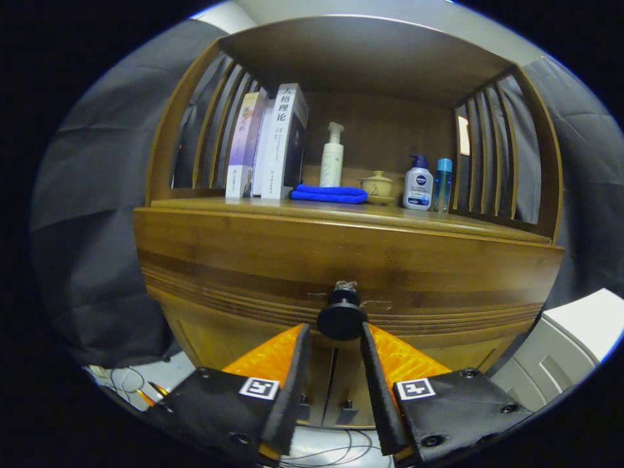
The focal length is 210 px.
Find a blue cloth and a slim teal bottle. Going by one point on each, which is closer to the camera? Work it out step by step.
Blue cloth: pixel (320, 194), depth ≈ 37.3 cm
Slim teal bottle: pixel (444, 164), depth ≈ 41.8 cm
Compare the depths: 37.3 < 41.8
Answer: blue cloth
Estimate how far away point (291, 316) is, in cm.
21.1
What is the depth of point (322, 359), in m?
0.22
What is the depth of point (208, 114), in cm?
25.8
